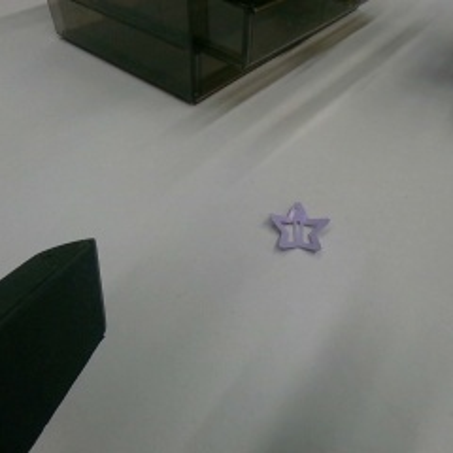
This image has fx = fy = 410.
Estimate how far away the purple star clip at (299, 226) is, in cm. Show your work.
Physical span ≈ 2.5 cm
Edges: (272, 225), (323, 228)
Apparent span = √((323 − 272)² + (228 − 225)²) = 51 px
Distance = focal length × physical span ÷ apparent span = 410 × 2.5 ÷ 51 = 20.1 cm
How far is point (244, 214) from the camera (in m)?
0.201
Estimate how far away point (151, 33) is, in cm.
23.7
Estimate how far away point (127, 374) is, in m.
0.146
